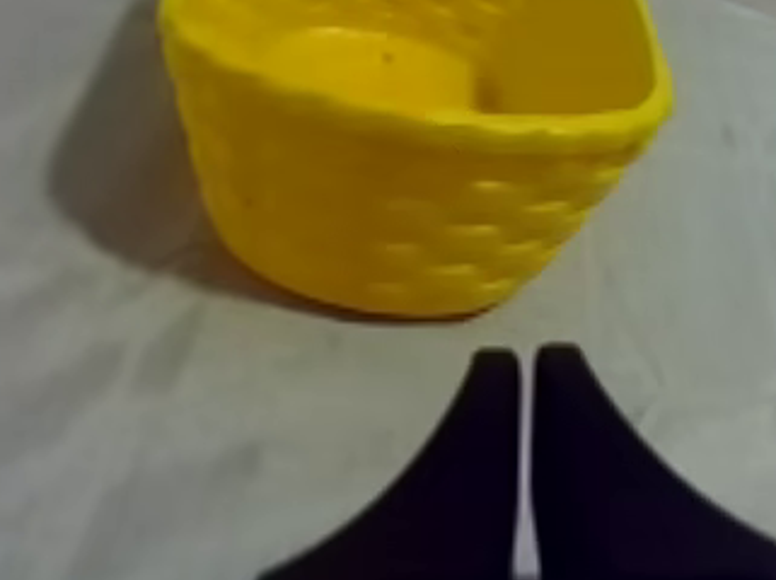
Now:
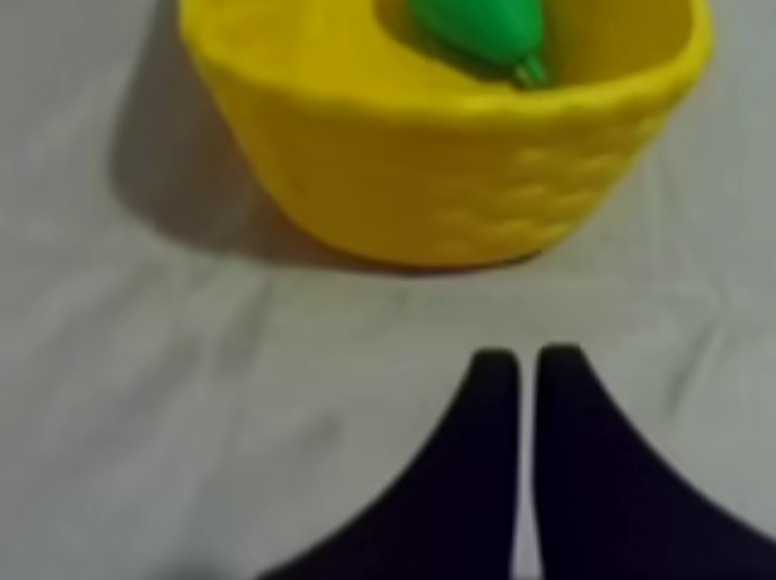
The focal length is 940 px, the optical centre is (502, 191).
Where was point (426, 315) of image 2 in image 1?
[356, 358]
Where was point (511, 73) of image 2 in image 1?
hidden
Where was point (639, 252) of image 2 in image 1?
[574, 327]
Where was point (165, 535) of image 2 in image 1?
[58, 536]
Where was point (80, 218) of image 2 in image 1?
[12, 216]
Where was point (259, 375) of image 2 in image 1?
[178, 391]
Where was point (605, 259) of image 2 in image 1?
[540, 329]
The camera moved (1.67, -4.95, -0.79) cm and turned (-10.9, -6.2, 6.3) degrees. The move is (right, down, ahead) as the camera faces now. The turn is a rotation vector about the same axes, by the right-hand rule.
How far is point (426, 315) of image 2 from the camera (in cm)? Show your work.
Same point in image 1: (356, 358)
Lens distortion: small
With the camera's turn undone = (356, 358) rotated by (10.9, 6.2, -6.3) degrees = (469, 186)
Disparity in y = 186 − 315 = -129 px
Pixels from centre = 186 − 191 = -5 px
Depth = (focal length × move down − pixels from centre × move ahead) ÷ disparity = (940 × (-4.95) − (-5) × (-0.79)) ÷ (-129) = (-4653 − 3.95) ÷ (-129) = -4656.95 ÷ (-129) = 36.1 cm
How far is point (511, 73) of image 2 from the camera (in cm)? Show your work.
Same point in image 1: hidden, so can't triangulate
Estimated depth ≈ 45.9 cm
